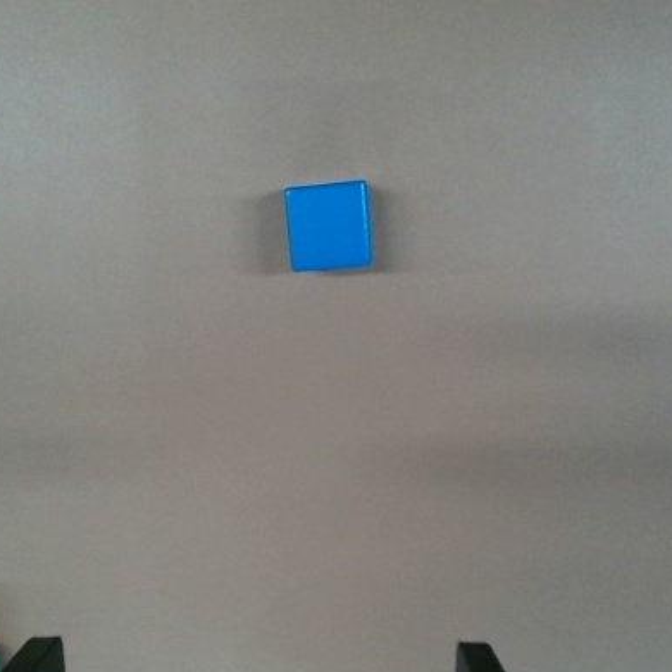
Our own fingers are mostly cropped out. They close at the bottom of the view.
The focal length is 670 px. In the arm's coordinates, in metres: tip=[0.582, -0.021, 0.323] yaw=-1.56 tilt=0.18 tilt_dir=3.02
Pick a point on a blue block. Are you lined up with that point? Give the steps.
Blue block: pixel (324, 226)
Spot straight below the gripper: (301, 369)
Error right in the image: about 0.017 m
Error up in the image: about 0.099 m
Image right, in the arm's axes = (cos(yaw), sin(yaw)) = (cos(-1.56), sin(-1.56)) = (0.011, -1.000)
Image up, in the arm's axes = (-sin(yaw), cos(yaw)) = (1.000, 0.011)
Move = error right * image right + error up * image up = 0.017 * (0.011, -1.000) + 0.099 * (1.000, 0.011) = (0.099, -0.016) m
New position = tip + move = (0.582, -0.021) + (0.099, -0.016) = (0.681, -0.037) m
Length of the move = sqrt(0.099^2 + (-0.016)^2) = 0.100 m
Lined up (within 0.02 m)? 0.100 >= 0.02, so no
